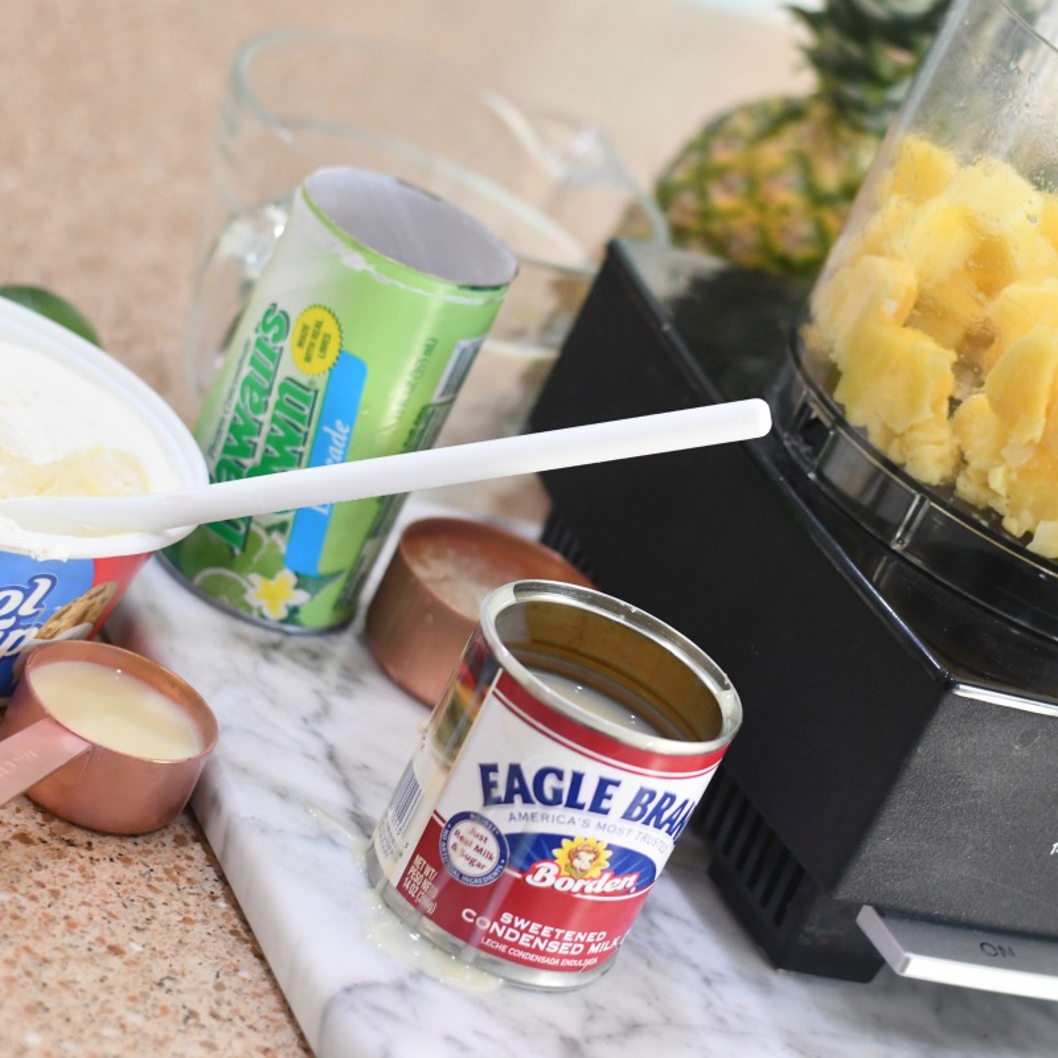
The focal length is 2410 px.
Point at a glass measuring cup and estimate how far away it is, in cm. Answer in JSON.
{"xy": [431, 154], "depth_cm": 98.6}
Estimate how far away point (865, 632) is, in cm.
63.1
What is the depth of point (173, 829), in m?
0.638
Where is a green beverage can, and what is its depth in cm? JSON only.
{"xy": [337, 384], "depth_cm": 67.3}
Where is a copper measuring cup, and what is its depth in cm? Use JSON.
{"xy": [69, 761], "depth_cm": 60.4}
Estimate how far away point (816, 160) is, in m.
1.004
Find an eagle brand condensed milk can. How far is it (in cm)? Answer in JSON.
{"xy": [552, 784], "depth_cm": 59.0}
